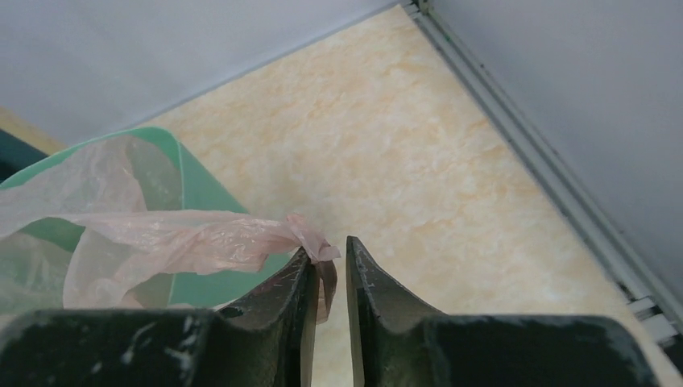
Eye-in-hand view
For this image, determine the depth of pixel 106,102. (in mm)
Approx. 705 millimetres
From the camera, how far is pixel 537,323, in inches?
Approx. 1.3 inches
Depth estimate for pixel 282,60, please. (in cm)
Approx. 69.7 centimetres
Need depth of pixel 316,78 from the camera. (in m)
Approx. 0.645 metres
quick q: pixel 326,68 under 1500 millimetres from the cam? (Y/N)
Y
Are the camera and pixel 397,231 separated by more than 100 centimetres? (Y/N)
N
